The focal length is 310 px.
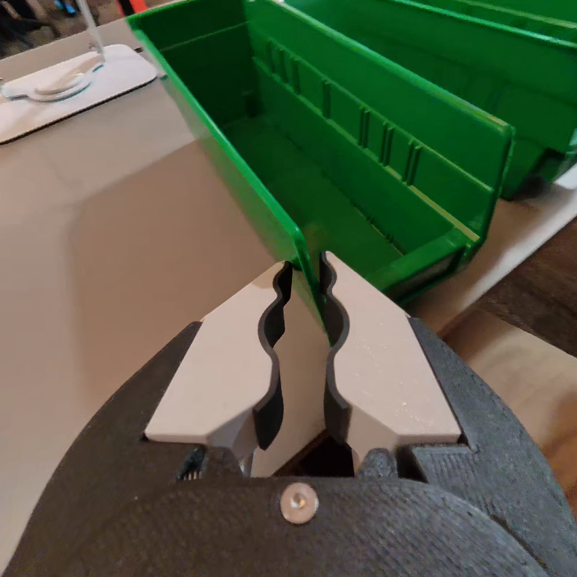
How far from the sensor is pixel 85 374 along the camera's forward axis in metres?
0.204

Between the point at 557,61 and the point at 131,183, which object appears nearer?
the point at 557,61

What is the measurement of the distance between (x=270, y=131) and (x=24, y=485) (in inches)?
12.98

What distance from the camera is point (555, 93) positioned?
16.6 centimetres

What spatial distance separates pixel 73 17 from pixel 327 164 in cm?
419.7

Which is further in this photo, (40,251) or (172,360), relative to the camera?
(40,251)

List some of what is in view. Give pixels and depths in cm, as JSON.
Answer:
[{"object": "table", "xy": [54, 242], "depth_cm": 27.7}, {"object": "long green bin", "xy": [335, 161], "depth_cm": 24.6}]

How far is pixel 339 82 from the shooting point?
7.99 inches

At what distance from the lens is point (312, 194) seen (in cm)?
26.3

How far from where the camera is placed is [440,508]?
0.157ft

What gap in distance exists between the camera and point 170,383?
76 mm

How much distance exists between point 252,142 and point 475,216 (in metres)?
0.236

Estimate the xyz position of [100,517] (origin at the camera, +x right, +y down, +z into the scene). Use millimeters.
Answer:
(-31, 38, 53)

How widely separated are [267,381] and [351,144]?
0.195 metres

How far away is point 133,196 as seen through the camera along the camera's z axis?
297 millimetres

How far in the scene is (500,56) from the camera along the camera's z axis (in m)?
0.179

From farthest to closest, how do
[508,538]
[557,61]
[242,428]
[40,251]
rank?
[40,251]
[557,61]
[242,428]
[508,538]

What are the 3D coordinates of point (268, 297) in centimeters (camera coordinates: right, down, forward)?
(-0.6, 0.3, 10.6)
